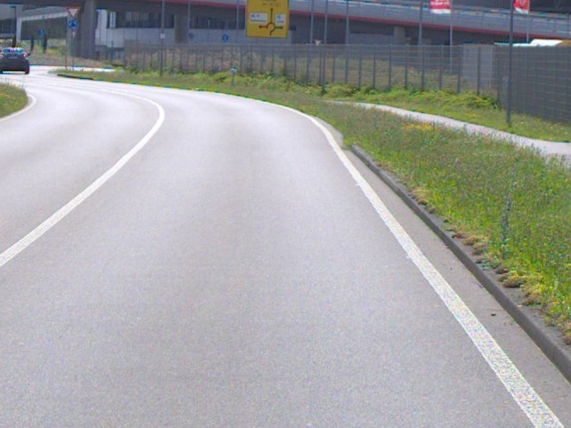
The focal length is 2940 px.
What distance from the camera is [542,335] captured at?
15.9 meters

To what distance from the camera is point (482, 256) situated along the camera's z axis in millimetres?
22220

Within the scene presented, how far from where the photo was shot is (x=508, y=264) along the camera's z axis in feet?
65.1

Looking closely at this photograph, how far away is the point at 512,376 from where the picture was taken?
1396 cm

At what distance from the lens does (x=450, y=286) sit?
19.5m

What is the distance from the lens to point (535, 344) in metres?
15.4

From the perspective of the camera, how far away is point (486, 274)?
20.3 metres

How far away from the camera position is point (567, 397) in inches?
517
